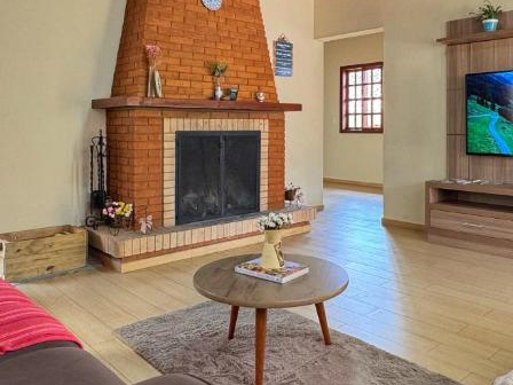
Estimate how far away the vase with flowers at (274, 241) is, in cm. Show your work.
Endpoints: (274, 211), (274, 270)
Real size ≈ 26.7 cm
Apparent size = 270 - 211 = 59 px
Focal length ≈ 490 px
Distance from the camera = focal length · real size / apparent size = 490 · 26.7 / 59 = 221.7 cm
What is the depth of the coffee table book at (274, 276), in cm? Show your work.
Endpoints: (234, 268), (309, 273)
Real size ≈ 32.6 cm
Apparent size = √((309 - 234)² + (273 - 268)²) = 75 px
Distance from the camera = focal length · real size / apparent size = 490 · 32.6 / 75 = 213.0 cm
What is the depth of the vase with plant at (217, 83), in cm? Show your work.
Endpoints: (218, 61), (218, 100)
Real size ≈ 34.6 cm
Apparent size = 100 - 61 = 39 px
Distance from the camera = focal length · real size / apparent size = 490 · 34.6 / 39 = 434.7 cm
